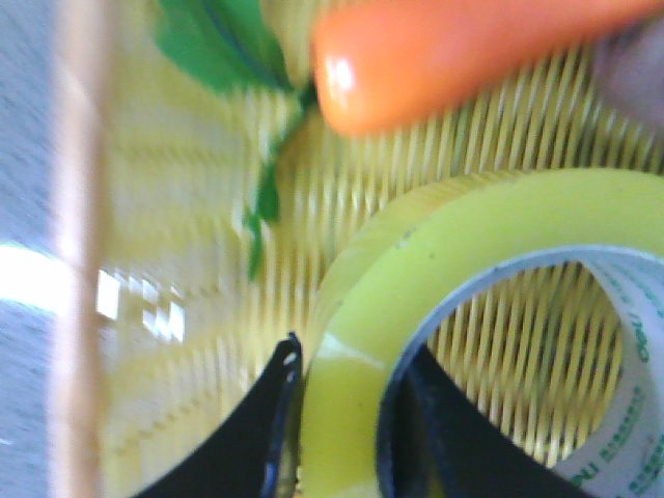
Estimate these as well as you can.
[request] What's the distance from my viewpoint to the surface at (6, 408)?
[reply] 21.0cm or so.
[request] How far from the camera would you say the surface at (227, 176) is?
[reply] Roughly 18.2cm.
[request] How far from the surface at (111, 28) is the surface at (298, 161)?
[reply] 7.9cm
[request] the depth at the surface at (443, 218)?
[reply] About 8.8cm from the camera.
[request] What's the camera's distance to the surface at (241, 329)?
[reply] Roughly 19.6cm from the viewpoint.
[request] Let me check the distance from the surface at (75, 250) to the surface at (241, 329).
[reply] I'd say 7.5cm.
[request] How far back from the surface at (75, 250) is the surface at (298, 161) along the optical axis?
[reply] Roughly 5.8cm farther from the camera.
